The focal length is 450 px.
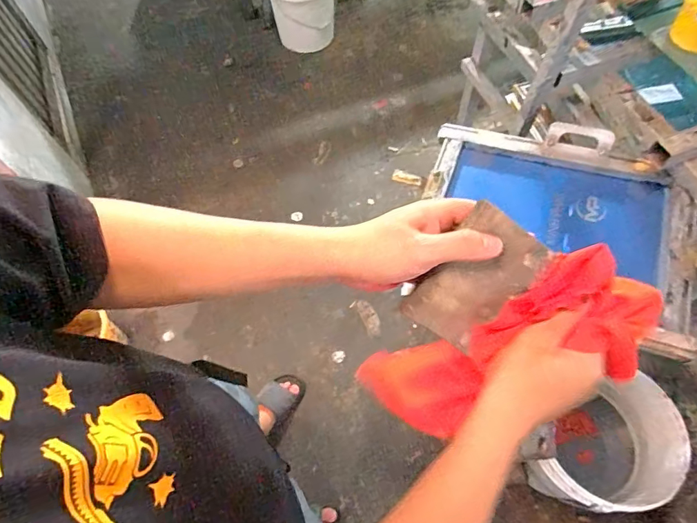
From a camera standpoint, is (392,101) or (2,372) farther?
(392,101)

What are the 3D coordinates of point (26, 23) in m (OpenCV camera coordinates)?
(-1.320, -0.978, 1.837)

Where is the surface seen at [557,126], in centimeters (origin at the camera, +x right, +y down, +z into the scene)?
(42.3, -27.2, 90.5)

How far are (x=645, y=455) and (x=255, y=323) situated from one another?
1200mm

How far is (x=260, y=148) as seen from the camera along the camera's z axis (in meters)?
2.084

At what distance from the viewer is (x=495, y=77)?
2.175 meters

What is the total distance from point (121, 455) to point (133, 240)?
15.2cm

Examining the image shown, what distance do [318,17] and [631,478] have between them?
2.121 meters

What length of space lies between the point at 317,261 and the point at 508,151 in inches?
28.41

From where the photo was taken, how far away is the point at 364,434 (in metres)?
1.353

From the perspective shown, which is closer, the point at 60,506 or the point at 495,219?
the point at 60,506

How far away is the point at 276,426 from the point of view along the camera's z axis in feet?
4.552

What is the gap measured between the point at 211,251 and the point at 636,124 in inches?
35.16

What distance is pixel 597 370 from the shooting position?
0.358m

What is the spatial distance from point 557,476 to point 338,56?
2.143 m

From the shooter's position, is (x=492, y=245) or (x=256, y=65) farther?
(x=256, y=65)

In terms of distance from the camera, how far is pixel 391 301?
62.38 inches

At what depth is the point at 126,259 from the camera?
0.340 meters

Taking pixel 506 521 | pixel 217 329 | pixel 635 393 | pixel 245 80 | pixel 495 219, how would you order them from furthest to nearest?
pixel 245 80, pixel 217 329, pixel 506 521, pixel 635 393, pixel 495 219

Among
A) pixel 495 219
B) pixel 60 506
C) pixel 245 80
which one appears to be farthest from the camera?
pixel 245 80

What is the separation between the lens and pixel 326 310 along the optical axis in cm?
160.8

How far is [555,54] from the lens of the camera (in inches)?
33.18

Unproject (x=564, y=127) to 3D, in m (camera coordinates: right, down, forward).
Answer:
(0.435, -0.268, 0.900)
